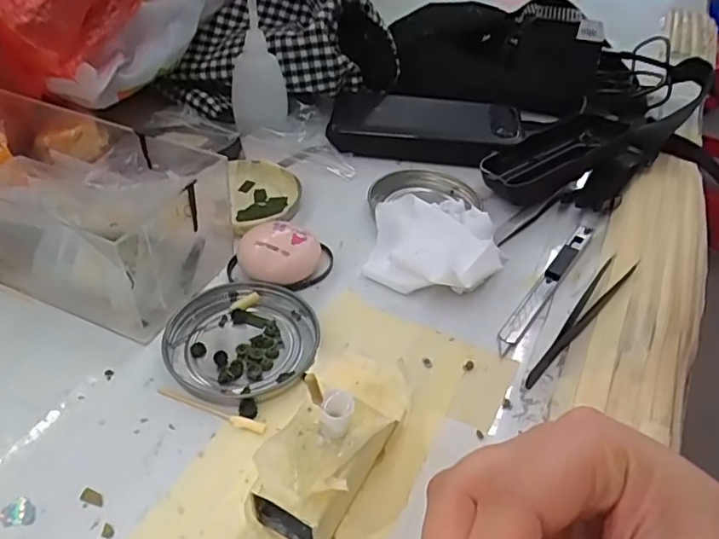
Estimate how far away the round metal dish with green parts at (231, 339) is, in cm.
30.6
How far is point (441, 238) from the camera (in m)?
0.35
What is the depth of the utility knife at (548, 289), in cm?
35.4
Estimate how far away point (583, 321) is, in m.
0.33
